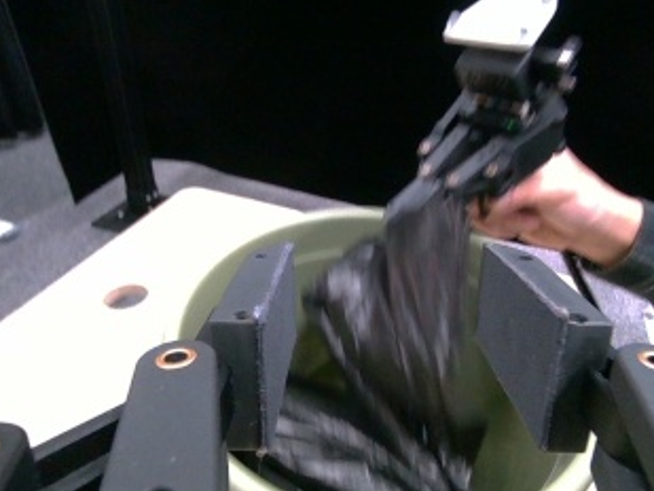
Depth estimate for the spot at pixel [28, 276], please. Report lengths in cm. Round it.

about 156 centimeters

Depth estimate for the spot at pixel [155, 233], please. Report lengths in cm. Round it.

about 63 centimeters

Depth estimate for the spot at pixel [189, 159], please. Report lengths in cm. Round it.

about 178 centimeters

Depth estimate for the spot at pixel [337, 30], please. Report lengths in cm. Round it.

about 126 centimeters

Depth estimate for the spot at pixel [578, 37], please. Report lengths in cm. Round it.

about 109 centimeters

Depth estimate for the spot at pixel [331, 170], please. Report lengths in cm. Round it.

about 154 centimeters

